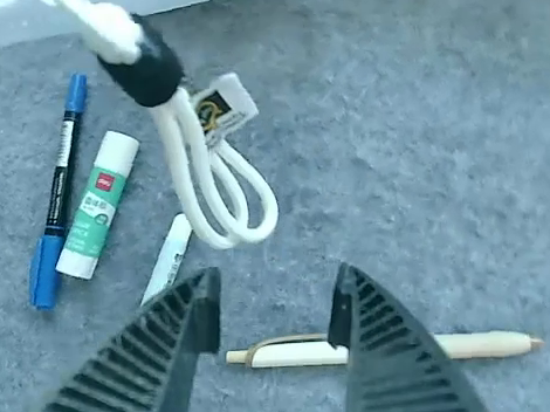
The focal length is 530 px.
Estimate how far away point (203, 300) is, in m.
0.117
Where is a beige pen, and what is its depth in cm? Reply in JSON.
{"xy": [297, 349], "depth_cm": 25.7}
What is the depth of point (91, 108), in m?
0.331
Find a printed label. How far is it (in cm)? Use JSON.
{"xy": [95, 214], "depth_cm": 29.3}
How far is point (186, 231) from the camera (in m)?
0.293
